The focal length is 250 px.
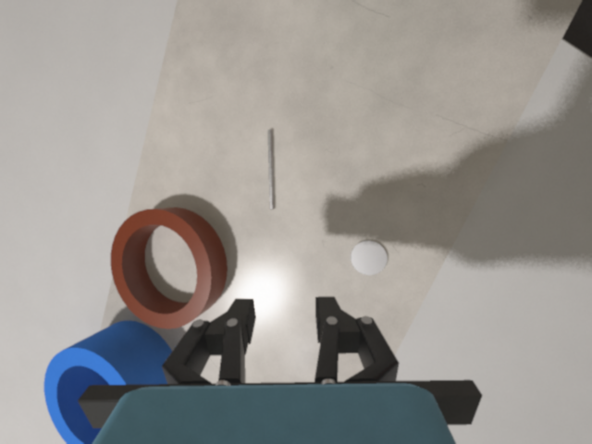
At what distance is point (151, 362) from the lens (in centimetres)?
22.6

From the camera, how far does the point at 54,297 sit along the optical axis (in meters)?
0.29

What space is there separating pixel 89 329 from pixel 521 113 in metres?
0.42

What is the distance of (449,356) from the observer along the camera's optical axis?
181 mm

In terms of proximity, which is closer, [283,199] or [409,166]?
[409,166]

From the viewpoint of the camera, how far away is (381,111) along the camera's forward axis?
6.86 inches

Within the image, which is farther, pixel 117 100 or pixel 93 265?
pixel 93 265

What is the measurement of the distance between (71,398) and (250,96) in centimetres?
31.7

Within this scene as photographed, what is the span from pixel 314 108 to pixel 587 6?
0.62 metres

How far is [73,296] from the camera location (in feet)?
0.92

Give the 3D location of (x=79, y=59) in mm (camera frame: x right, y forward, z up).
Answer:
(-207, 243, 155)

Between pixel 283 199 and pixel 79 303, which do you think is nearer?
pixel 283 199

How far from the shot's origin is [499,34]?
5.99 inches

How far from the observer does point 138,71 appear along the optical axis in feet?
0.74

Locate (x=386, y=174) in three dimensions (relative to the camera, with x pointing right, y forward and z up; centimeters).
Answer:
(6.3, 17.8, 3.3)

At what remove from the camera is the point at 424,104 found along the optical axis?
0.17m

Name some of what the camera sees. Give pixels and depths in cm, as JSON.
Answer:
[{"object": "coin", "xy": [368, 257], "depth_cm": 18.5}]

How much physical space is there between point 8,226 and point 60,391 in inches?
8.04
